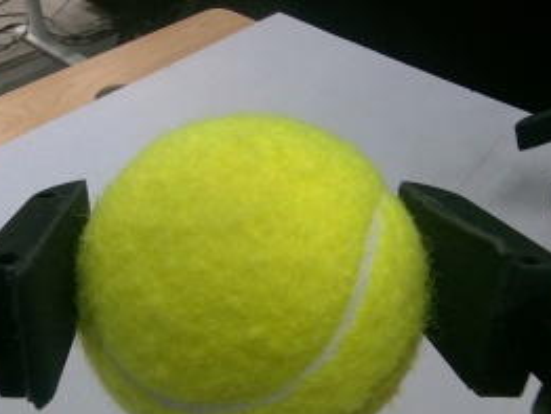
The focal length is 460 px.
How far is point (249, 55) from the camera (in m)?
0.498
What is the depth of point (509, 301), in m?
0.077
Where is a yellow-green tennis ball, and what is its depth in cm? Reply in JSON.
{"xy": [251, 272], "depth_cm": 7.4}
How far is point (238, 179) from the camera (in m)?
0.079
